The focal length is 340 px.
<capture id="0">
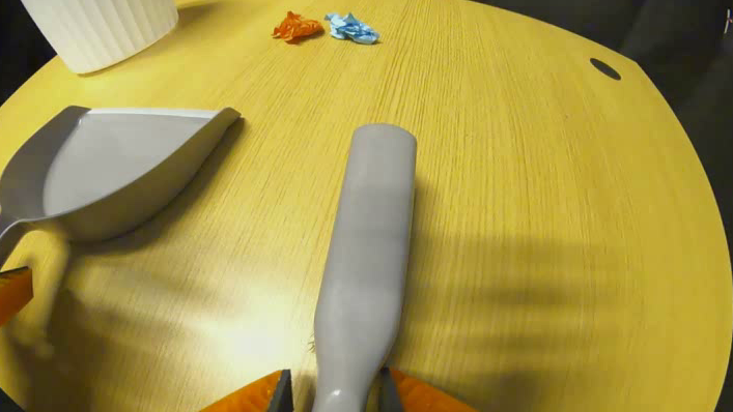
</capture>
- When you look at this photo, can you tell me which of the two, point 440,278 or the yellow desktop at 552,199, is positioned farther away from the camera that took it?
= yellow desktop at 552,199
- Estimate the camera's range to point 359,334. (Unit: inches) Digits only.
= 4.7
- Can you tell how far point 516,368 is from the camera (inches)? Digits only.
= 6.6
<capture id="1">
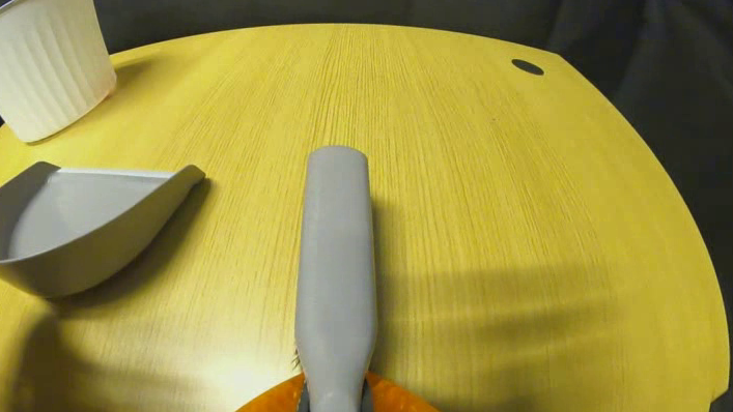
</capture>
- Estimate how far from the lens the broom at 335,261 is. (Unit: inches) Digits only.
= 4.8
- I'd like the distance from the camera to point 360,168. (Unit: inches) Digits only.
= 5.9
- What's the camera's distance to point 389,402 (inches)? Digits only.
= 3.7
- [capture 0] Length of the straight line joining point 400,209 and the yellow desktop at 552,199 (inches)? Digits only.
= 6.2
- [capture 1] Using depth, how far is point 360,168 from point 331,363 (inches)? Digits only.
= 3.7
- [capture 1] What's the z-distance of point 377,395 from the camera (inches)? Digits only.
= 3.9
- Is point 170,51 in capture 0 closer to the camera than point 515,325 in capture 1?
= No
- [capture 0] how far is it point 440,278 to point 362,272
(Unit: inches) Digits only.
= 3.2
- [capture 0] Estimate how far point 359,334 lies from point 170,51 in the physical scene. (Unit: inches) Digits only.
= 17.9
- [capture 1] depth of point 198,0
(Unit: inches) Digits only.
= 16.8
